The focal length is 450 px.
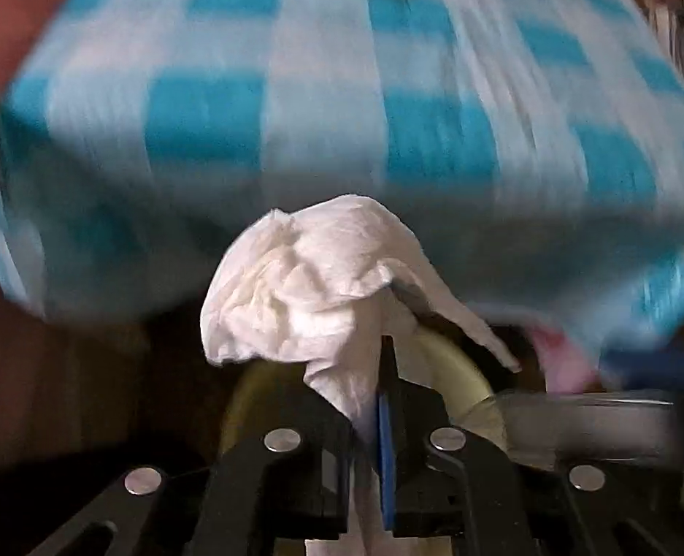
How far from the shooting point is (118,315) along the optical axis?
0.223 metres

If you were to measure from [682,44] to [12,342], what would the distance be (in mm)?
1179

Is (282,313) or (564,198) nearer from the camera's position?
(282,313)

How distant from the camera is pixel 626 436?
0.361 feet

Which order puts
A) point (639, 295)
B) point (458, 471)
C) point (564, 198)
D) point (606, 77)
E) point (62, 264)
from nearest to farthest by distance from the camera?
point (458, 471), point (62, 264), point (564, 198), point (606, 77), point (639, 295)

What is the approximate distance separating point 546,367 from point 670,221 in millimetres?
226

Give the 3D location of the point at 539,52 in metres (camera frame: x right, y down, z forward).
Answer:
(0.132, -0.148, 0.253)

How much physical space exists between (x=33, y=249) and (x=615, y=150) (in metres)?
0.299

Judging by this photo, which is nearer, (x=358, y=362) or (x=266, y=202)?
(x=358, y=362)

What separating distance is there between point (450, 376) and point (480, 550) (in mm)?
326

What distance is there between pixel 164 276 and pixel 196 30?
15.5 centimetres

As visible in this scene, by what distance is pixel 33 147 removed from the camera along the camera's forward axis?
18.8 cm

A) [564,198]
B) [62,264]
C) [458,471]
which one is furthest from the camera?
[564,198]

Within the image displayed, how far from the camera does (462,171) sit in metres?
0.206

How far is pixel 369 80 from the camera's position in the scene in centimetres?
20.9

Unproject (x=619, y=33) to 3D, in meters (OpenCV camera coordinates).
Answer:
(0.244, -0.209, 0.297)

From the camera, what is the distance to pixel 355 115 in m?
0.196

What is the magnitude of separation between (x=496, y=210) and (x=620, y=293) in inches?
6.54

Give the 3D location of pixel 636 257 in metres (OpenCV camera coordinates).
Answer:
(0.211, -0.011, 0.275)

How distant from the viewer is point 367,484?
9.7 centimetres

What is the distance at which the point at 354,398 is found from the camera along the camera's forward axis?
0.312 feet

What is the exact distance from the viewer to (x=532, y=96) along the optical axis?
228 millimetres
